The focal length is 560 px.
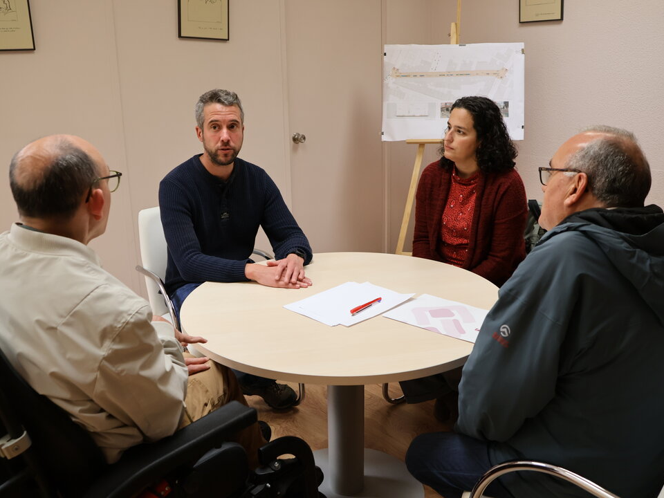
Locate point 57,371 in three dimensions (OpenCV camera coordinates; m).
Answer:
(-0.50, 0.22, 1.00)

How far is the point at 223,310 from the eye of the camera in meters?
1.78

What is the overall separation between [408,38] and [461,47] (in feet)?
2.86

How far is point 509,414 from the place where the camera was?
1.22m

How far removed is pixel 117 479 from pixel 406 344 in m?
0.79

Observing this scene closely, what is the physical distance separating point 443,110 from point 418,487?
226 cm

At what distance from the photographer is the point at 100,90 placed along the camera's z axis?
10.0 ft

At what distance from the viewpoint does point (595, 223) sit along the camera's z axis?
3.92 feet

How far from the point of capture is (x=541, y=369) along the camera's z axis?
1158mm

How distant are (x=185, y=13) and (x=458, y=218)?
1976 millimetres

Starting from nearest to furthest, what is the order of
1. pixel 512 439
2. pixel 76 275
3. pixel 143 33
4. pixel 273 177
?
1. pixel 76 275
2. pixel 512 439
3. pixel 143 33
4. pixel 273 177

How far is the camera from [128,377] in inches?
41.6

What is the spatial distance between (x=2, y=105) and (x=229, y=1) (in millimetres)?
1415

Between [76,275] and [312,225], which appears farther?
[312,225]

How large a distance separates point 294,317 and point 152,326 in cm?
66

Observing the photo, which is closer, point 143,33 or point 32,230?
point 32,230

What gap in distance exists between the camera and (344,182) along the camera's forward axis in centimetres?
414

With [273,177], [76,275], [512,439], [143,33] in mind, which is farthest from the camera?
[273,177]

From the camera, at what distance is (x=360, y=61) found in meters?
4.01

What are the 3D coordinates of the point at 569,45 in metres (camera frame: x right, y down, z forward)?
(1.43, -1.23, 3.43)

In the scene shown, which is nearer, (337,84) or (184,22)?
(184,22)

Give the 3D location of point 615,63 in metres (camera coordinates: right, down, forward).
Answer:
(1.61, -1.05, 3.25)

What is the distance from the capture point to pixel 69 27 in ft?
9.55
